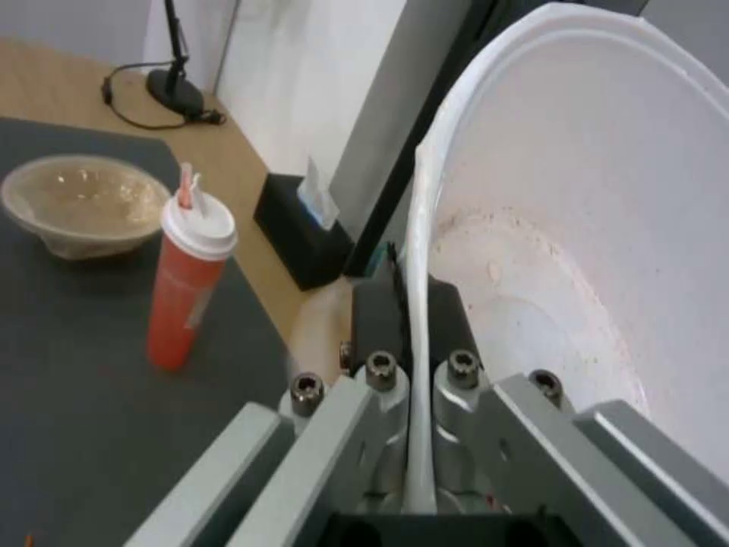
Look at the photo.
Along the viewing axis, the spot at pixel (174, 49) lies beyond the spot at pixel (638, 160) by 31.4 inches.
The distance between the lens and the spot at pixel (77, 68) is 34.1 inches.
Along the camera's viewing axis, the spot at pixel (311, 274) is 31.4 inches out.
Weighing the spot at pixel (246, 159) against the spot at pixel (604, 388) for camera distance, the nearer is the spot at pixel (604, 388).
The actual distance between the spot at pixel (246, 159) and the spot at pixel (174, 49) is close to 11.1 inches.
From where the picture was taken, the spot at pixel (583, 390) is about 7.8 inches away.
